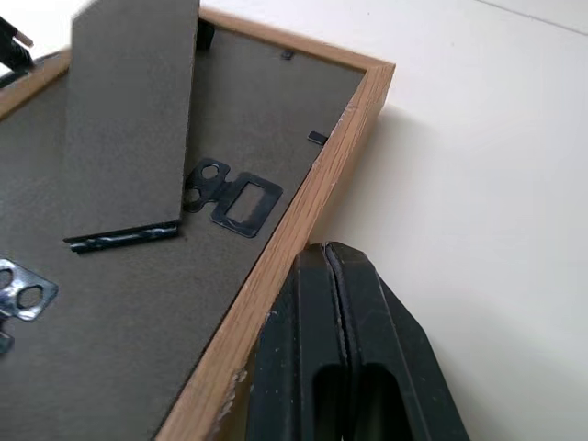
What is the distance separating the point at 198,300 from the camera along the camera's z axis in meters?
0.09

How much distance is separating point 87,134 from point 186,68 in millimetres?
41

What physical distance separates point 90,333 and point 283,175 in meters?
0.07

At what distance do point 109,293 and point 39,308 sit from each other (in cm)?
1.9

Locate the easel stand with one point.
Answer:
(130,118)

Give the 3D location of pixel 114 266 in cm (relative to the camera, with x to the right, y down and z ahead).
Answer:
(-4.8, 1.3, 9.8)

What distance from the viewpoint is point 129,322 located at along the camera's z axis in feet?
0.29

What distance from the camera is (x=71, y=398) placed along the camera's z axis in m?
0.08

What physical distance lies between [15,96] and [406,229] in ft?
0.53

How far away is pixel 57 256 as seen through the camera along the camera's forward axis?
0.10 meters

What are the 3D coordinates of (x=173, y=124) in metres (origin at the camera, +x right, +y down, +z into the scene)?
(-0.039, -0.032, 0.119)

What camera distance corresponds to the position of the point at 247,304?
8.3 centimetres

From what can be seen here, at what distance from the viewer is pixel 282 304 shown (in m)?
0.07

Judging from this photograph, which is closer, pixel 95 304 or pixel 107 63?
pixel 95 304

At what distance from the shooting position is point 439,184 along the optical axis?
13.5 cm

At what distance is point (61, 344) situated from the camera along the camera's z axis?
88 millimetres

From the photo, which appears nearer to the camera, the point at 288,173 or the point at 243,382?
the point at 243,382

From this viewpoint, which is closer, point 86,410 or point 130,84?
point 86,410
